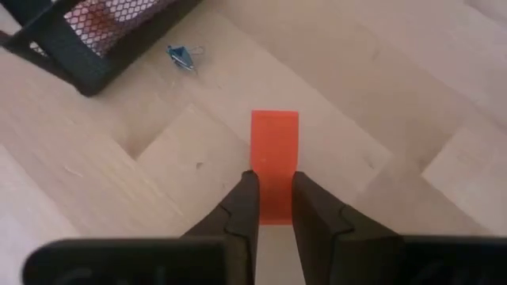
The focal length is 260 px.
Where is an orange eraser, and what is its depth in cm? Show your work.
Position in the image: (275, 123)
Opposite edges: (274, 111), (274, 224)
Apparent span = 224 - 111 = 113 px
True span: about 4.5 cm
Depth = focal length * true span / apparent span = 260 * 4.5 / 113 = 10.4 cm
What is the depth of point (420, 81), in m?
0.136
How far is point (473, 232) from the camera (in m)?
0.119
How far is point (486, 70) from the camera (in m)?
0.133
